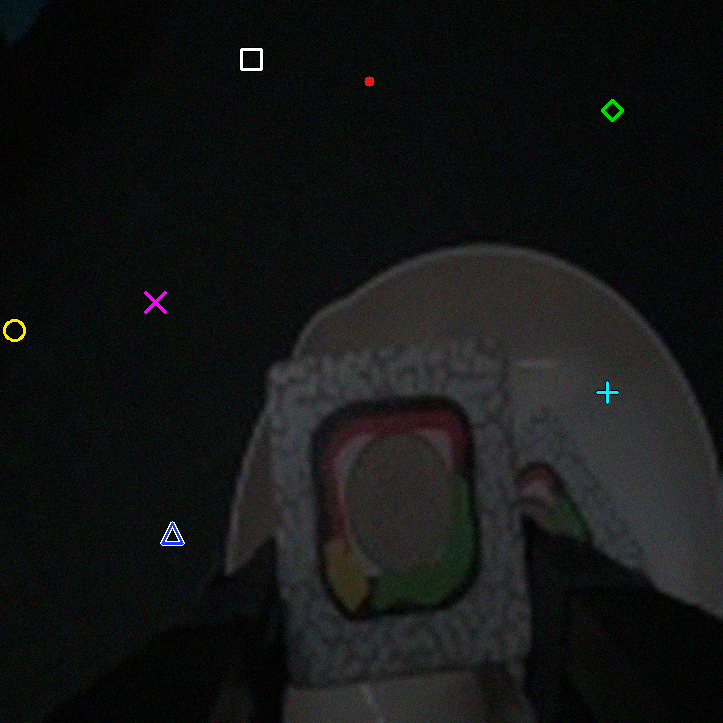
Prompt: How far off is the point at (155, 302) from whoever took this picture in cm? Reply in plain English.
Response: From the lens, the point at (155, 302) is about 32.1 cm away.

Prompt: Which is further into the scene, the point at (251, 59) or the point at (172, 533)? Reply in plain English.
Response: Of the point at (251, 59) and the point at (172, 533), the one sitting further away is the point at (251, 59).

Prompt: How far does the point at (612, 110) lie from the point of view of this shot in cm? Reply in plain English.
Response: The point at (612, 110) is at a depth of 30.2 cm.

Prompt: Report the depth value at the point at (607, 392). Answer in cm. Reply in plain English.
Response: The picture puts the point at (607, 392) at a depth of 26.3 cm.

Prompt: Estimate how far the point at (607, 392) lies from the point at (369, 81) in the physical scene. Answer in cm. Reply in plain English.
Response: The segment joining the point at (369, 81) and the point at (607, 392) has a length of 12.7 cm.

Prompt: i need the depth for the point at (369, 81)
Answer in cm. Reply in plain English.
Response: The distance between the lens and the point at (369, 81) is 33.0 cm.

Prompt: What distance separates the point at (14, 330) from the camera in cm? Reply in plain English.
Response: The depth of the point at (14, 330) is 33.3 cm.

